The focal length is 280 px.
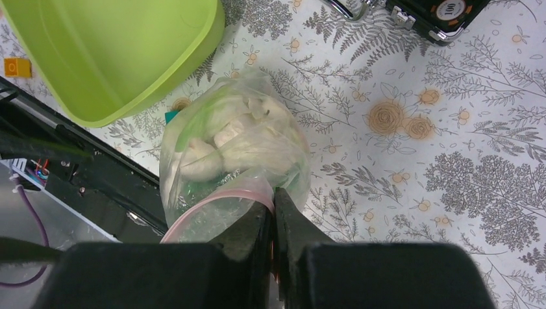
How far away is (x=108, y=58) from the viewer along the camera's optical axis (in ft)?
1.498

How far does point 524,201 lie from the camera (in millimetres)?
320

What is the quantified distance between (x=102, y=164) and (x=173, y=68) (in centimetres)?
24.8

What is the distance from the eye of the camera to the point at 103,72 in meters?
0.460

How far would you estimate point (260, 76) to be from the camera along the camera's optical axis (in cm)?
37.8

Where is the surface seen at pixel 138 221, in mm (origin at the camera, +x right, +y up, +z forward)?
(-221, -111, 461)

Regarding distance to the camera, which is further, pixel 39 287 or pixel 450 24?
pixel 39 287

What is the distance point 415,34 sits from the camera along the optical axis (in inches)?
13.31

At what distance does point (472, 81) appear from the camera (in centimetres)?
32.6

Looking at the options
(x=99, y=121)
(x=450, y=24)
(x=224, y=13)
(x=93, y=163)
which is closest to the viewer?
(x=450, y=24)

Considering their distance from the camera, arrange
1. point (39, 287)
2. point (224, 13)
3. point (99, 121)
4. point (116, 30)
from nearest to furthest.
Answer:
point (99, 121), point (224, 13), point (116, 30), point (39, 287)

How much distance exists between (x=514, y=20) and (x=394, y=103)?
0.152 metres

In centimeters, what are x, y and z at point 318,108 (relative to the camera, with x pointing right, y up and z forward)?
(6.1, 6.2, 37.5)

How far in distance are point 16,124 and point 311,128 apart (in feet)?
0.973

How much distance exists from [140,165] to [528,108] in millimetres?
532

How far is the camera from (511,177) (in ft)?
1.055

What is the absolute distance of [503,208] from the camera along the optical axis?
0.326 m

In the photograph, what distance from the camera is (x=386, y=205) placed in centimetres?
36.1

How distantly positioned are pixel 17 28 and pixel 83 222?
12.38 inches

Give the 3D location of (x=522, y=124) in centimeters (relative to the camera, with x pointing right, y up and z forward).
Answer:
(28.6, 3.4, 31.5)

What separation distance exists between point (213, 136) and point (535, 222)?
376 mm

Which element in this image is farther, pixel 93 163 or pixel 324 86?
pixel 93 163
